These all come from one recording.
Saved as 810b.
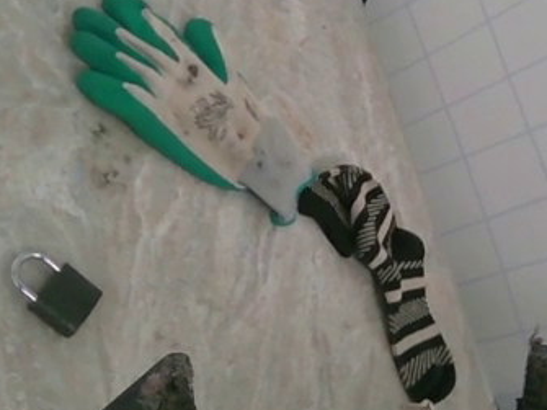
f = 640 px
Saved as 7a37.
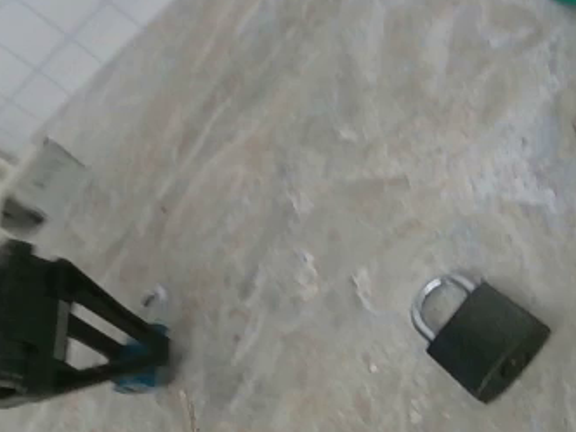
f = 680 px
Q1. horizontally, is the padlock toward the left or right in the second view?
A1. right

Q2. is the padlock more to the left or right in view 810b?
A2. left

